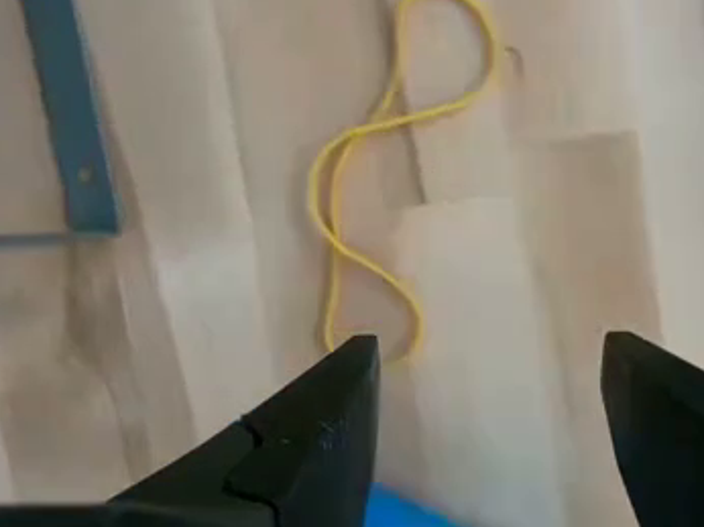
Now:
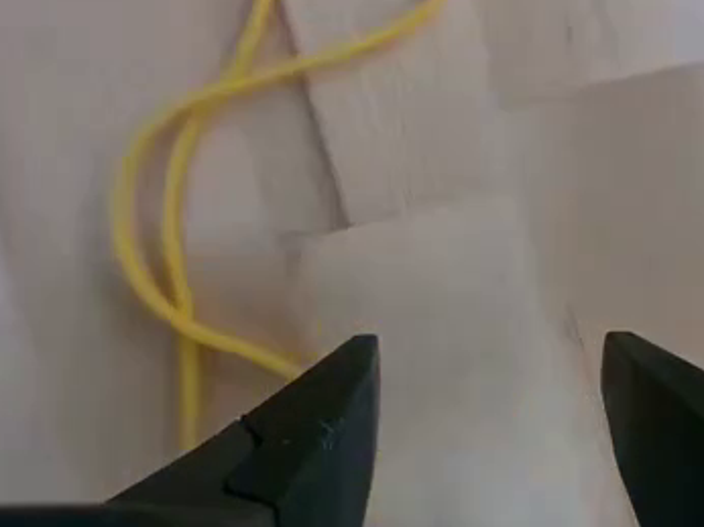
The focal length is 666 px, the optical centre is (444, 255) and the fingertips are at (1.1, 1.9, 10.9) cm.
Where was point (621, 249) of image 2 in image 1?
[572, 232]
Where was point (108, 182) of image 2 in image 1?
[307, 169]
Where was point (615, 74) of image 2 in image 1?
[577, 135]
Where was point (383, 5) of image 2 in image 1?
[452, 91]
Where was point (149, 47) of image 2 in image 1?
[333, 104]
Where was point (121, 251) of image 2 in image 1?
[310, 204]
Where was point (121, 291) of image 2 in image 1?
[307, 224]
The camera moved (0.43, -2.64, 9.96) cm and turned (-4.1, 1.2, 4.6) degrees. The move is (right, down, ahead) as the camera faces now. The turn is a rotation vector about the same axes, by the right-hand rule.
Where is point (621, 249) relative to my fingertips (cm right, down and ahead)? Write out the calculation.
Same point in image 1: (572, 232)
Lens distortion: small
Corrected for the turn = (572, 232) rotated by (4.1, -1.2, -4.6) degrees = (554, 175)
Shift in y = 175 − 249 = -74 px
Pixels from centre = 175 − 255 = -80 px
Depth = (focal length × move down − pixels from centre × move ahead) ÷ shift = (666 × (-2.64) − (-80) × 9.96) ÷ (-74) = (-1758.24 − (-796.8)) ÷ (-74) = -961.44 ÷ (-74) = 13.0 cm
Right of the camera = (x − centre x) × depth ÷ focal length = (621 − 444) × 13.0 ÷ 666 = 3.5 cm
Down from the camera = (y − centre y) × depth ÷ focal length = (249 − 255) × 13.0 ÷ 666 = -0.1 cm
From the fingertips = (right, down, depth) − fingertips = (3.5, -0.1, 13.0) − (1.1, 1.9, 10.9) = (2.4, -2.0, 2.1) cm
Is that point where the fingertips would close? no
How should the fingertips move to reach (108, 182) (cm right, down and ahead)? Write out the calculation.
Same point in image 1: (307, 169)
Lens distortion: small
Corrected for the turn = (307, 169) rotated by (4.1, -1.2, -4.6) degrees = (282, 132)
Shift in x = 282 − 108 = 174 px
Pixels from centre = 282 − 444 = -162 px
Depth = (focal length × move right − pixels from centre × move ahead) ÷ shift = (666 × 0.43 − (-162) × 9.96) ÷ 174 = (286.38 − (-1613.52)) ÷ 174 = 1899.9 ÷ 174 = 10.9 cm
Right of the camera = (x − centre x) × depth ÷ focal length = (108 − 444) × 10.9 ÷ 666 = -5.5 cm
Down from the camera = (y − centre y) × depth ÷ focal length = (182 − 255) × 10.9 ÷ 666 = -1.2 cm
From the fingertips = (right, down, depth) − fingertips = (-5.5, -1.2, 10.9) − (1.1, 1.9, 10.9) = (-6.6, -3.1, 0.0) cm
Is that point where the fingertips would close? no
